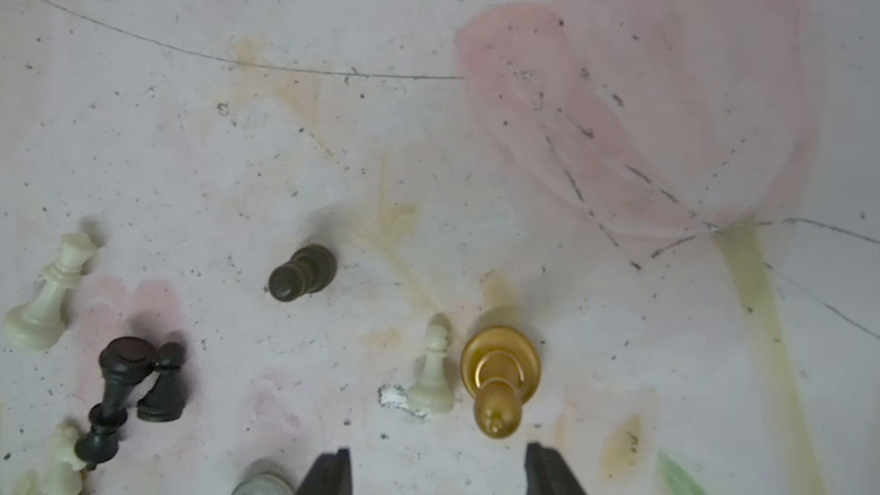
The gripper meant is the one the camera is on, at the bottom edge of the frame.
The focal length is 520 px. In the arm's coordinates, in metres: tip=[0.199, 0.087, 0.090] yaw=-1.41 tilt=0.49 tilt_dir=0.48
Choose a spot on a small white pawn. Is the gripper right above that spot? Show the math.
Small white pawn: pixel (435, 368)
Going straight down, the gripper lands at: (468, 352)
Offset right in the image ≈ -0.010 m
Offset up in the image ≈ -0.006 m
Image right, in the arm's axes = (cos(yaw), sin(yaw)) = (cos(-1.41), sin(-1.41)) = (0.160, -0.987)
Image up, in the arm's axes = (-sin(yaw), cos(yaw)) = (0.987, 0.160)
Move = offset right · image right + offset up · image up = -0.010 · (0.160, -0.987) + (-0.006) · (0.987, 0.160) = (-0.008, 0.009) m
New position = tip + move = (0.199, 0.087) + (-0.008, 0.009) = (0.191, 0.096) m
Distance to move = √((-0.008)² + 0.009²) = 0.012 m
Lined up (within 0.02 m)? 0.012 < 0.02, so yes
